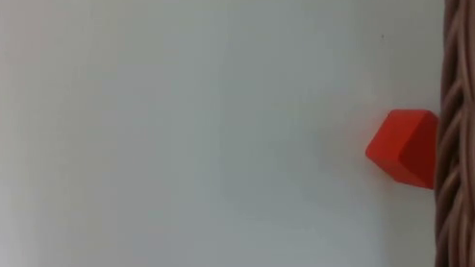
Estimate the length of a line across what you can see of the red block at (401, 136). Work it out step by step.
Real span ≈ 3.9 cm
Edge pixels: (399, 182), (403, 110)
Apparent span = sqrt((403 - 399)^2 + (182 - 110)^2) = 72 px
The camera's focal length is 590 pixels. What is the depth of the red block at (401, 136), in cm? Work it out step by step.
Depth = focal length * real span / apparent span = 590 * 3.9 / 72 = 32.0 cm
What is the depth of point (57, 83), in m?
0.25
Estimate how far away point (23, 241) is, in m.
0.25
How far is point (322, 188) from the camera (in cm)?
30.7
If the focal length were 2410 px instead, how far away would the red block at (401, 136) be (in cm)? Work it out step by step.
Depth = focal length * real span / apparent span = 2410 * 3.9 / 72 = 130.5 cm
